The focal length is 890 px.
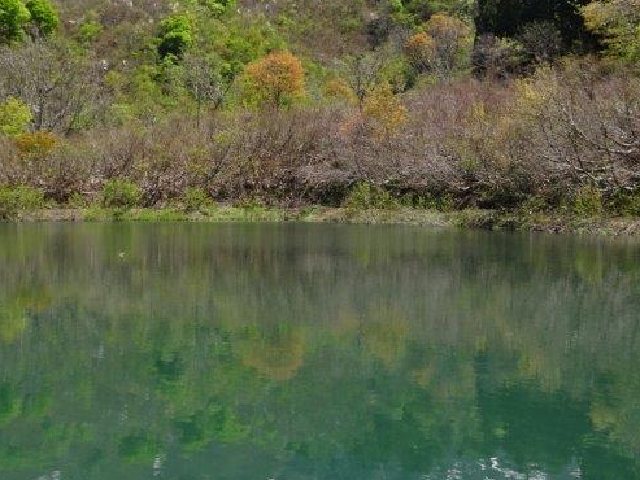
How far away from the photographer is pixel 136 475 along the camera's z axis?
8.13 meters

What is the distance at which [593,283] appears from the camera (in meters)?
19.5

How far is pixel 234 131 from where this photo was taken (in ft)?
149

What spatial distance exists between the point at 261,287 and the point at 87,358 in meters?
7.19

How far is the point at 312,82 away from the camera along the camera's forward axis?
59.6 metres

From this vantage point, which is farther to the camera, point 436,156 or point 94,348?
point 436,156

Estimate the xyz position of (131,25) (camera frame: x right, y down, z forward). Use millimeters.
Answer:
(-14154, -16140, 65774)

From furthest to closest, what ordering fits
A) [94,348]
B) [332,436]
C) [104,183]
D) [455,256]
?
[104,183] > [455,256] > [94,348] > [332,436]

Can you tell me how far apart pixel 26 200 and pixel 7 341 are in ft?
103

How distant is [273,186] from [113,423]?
3657 centimetres

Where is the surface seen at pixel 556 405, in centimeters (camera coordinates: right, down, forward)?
(269, 186, 1033)

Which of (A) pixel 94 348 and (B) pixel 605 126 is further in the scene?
(B) pixel 605 126

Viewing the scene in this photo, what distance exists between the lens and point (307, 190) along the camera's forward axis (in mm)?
45351

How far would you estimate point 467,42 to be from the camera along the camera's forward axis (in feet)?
196

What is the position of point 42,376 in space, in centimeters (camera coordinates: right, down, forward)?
(-359, 175, 1177)

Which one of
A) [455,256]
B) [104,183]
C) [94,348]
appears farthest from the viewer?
[104,183]

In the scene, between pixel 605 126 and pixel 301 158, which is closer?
pixel 605 126

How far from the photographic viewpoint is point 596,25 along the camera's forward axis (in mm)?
44670

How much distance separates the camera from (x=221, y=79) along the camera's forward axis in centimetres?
5804

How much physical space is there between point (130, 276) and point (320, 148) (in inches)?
955

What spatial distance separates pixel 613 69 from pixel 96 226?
25214mm

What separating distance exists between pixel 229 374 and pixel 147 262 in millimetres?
13418

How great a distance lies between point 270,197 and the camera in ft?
151
